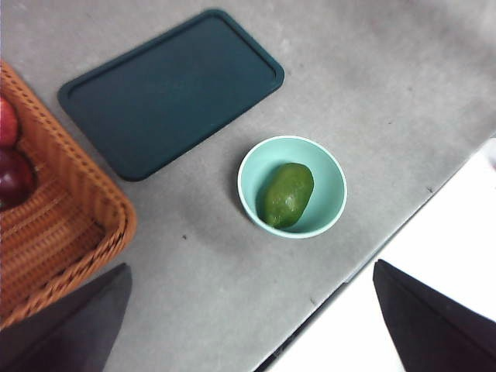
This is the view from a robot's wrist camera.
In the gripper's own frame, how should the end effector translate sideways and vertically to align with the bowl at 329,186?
Right 86 mm; down 70 mm.

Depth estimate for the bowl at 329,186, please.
403 mm.

